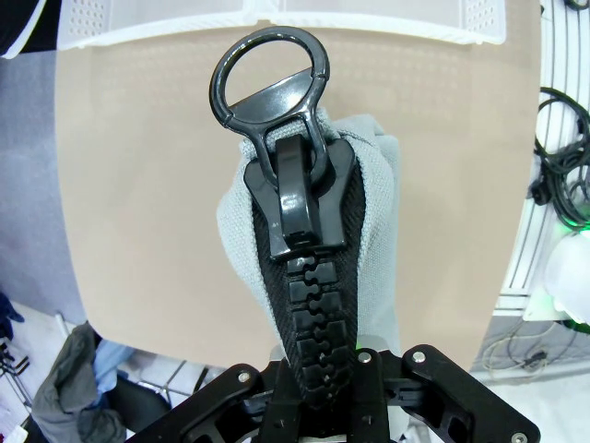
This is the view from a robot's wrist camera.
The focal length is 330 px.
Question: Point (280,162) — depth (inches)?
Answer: about 3.6 in

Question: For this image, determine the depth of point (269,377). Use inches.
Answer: about 4.0 in

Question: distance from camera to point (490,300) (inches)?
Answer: about 14.6 in

